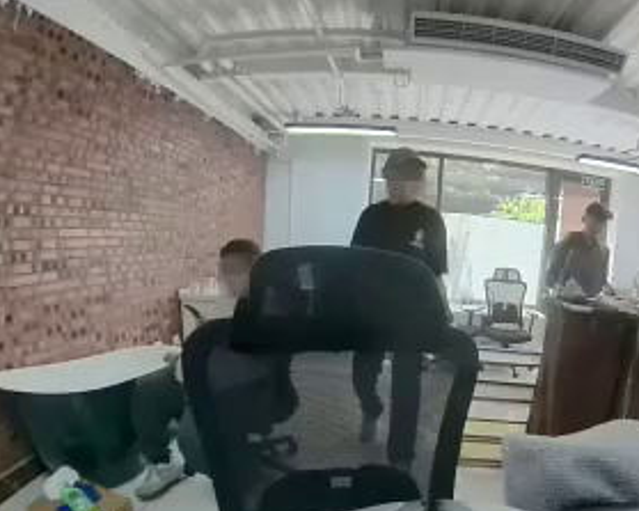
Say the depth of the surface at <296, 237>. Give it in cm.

398.8 cm

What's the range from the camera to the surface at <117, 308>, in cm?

228.1 cm

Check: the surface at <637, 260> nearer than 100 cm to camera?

no

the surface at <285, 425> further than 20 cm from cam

yes

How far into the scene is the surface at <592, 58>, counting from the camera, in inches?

57.5 in

